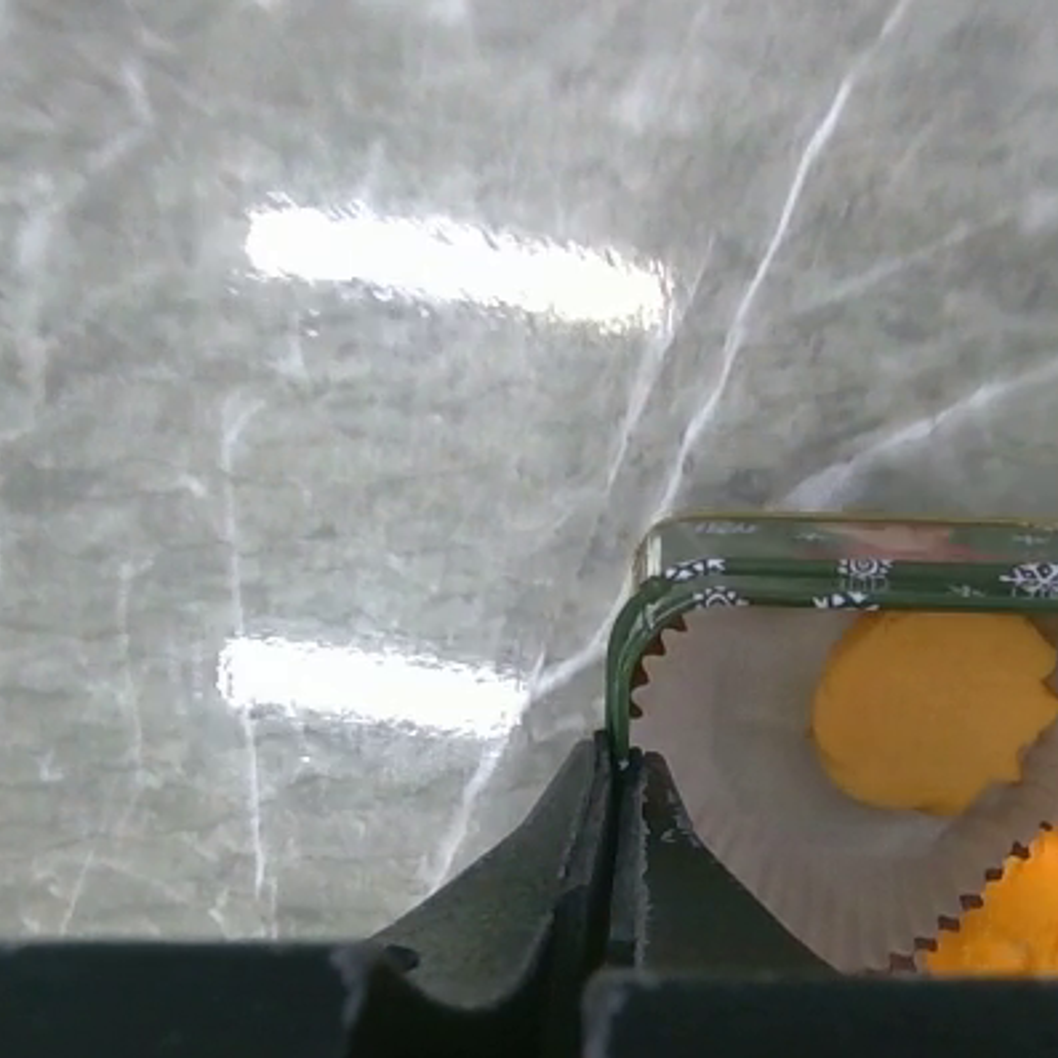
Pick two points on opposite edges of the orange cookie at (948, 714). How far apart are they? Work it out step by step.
True span ≈ 3.9 cm
Opposite edges: (814, 714), (1056, 714)
Span in pixels = 1056 − 814 = 242 px
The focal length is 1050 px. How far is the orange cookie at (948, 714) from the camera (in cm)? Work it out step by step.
Depth = focal length × true span / span in pixels = 1050 × 3.9 / 242 = 16.9 cm
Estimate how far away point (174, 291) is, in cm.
19.0
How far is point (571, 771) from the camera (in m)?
0.13
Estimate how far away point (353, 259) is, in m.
0.19
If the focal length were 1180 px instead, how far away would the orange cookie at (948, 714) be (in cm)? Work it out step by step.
Depth = focal length × true span / span in pixels = 1180 × 3.9 / 242 = 19.0 cm
